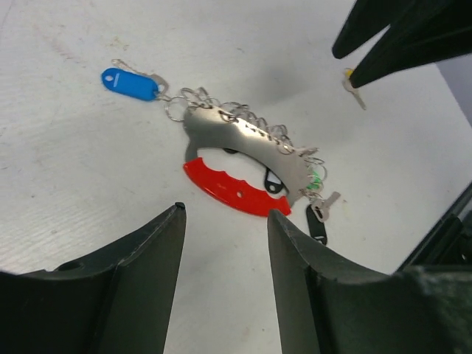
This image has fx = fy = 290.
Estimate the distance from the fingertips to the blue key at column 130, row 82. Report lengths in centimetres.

The blue key at column 130, row 82 lies roughly 17 centimetres from the fingertips.

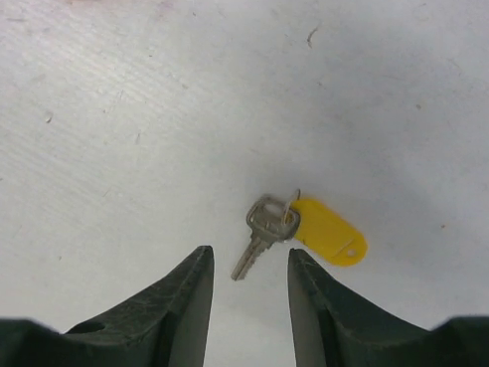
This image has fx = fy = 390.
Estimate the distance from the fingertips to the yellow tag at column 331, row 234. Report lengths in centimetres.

The yellow tag at column 331, row 234 lies roughly 6 centimetres from the fingertips.

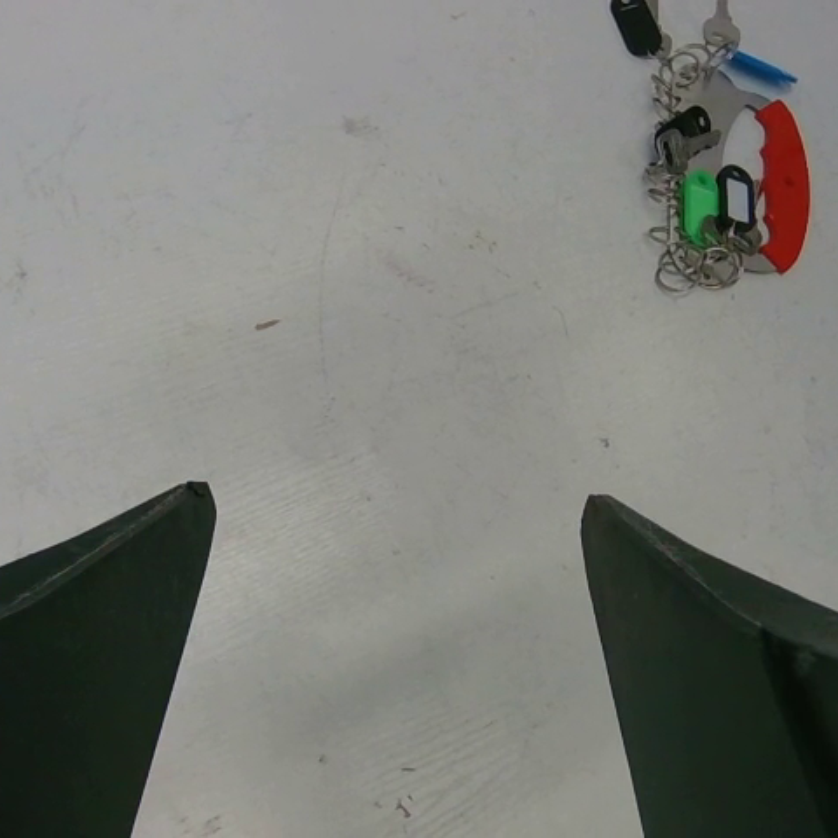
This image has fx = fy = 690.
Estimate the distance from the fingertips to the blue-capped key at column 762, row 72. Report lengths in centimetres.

The blue-capped key at column 762, row 72 lies roughly 43 centimetres from the fingertips.

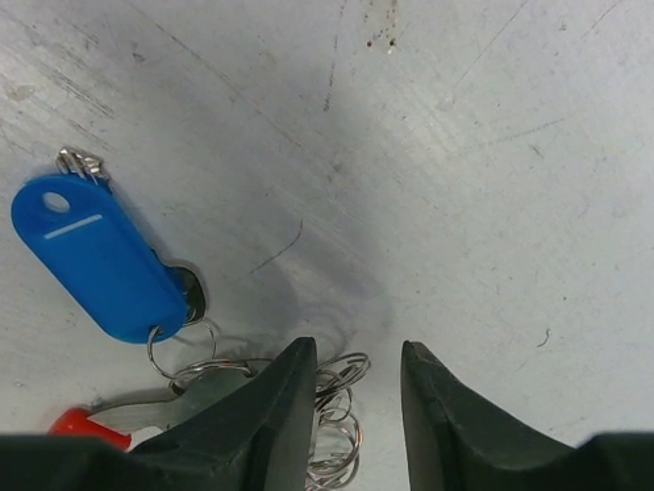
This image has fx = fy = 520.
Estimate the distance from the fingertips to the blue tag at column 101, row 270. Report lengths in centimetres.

The blue tag at column 101, row 270 lies roughly 7 centimetres from the fingertips.

